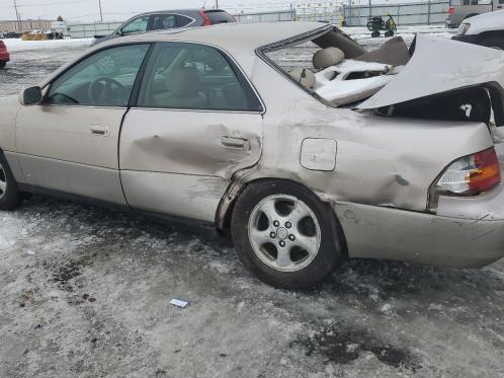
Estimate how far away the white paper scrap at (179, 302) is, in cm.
289.1
